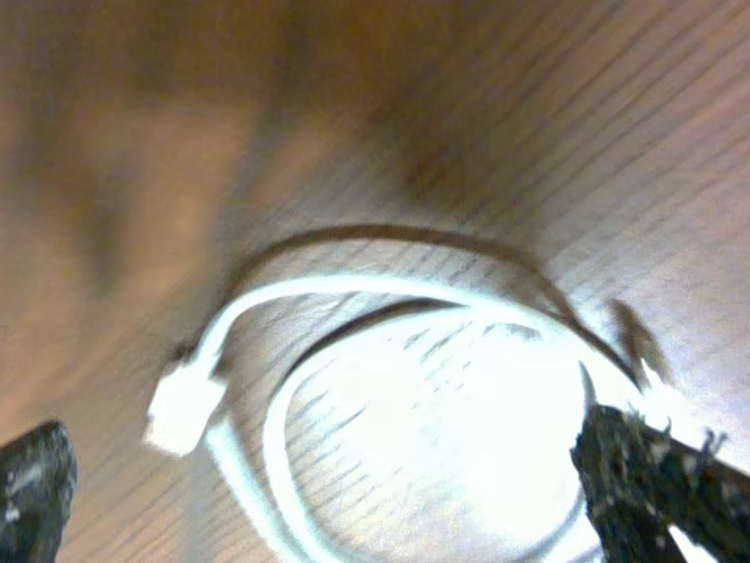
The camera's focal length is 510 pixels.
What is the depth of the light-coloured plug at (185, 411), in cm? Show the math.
Real size ≈ 1.6 cm
Edges: (154, 396), (207, 422)
Size in the image = √((207 − 154)² + (422 − 396)²) = 59 px
Distance from the camera = focal length × real size / size in the image = 510 × 1.6 / 59 = 13.8 cm
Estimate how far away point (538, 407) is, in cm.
11.7
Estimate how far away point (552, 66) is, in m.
0.088
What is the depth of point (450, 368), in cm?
11.6
